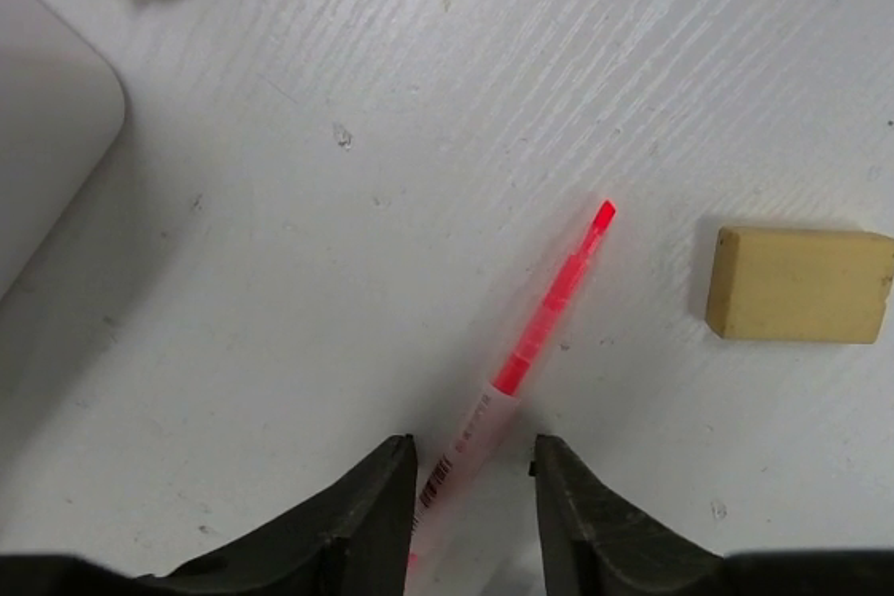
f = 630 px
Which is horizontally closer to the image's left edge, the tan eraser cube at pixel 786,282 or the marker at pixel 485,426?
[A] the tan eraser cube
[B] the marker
B
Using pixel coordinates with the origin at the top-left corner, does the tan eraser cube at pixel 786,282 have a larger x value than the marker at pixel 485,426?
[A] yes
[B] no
A
